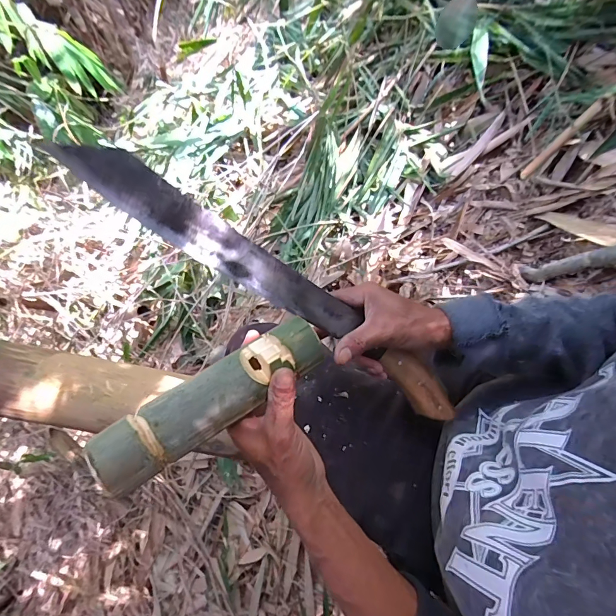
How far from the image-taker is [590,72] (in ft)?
3.407

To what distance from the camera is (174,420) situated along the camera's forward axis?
0.280 meters

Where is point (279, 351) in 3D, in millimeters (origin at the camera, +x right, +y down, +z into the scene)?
(-25, 38, 324)

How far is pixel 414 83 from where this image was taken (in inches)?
58.57

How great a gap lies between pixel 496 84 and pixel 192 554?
79.18 inches

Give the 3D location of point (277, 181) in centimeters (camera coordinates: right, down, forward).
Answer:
(-14.1, -58.3, 170.5)

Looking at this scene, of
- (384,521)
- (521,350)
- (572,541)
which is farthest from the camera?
(384,521)

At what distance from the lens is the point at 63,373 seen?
48.5cm

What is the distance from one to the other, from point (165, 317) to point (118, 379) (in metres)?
1.143

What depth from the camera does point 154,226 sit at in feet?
1.022

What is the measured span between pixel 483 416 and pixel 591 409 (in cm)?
15.9

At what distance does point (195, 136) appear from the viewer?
1715mm

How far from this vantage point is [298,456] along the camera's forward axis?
30.9 centimetres

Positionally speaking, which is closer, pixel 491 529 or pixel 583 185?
pixel 491 529

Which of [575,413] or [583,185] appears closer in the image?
[575,413]

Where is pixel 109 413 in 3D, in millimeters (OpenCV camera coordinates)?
(-260, 138, 484)

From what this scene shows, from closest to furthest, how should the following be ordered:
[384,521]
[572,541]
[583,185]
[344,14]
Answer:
1. [572,541]
2. [384,521]
3. [583,185]
4. [344,14]

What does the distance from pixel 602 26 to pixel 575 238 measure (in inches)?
24.50

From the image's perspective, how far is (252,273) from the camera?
0.338 m

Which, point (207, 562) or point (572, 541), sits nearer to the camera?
point (572, 541)

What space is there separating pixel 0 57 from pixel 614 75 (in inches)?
110.36

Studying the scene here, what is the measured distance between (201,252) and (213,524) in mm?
1457

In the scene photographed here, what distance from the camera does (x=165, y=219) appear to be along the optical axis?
1.022 feet
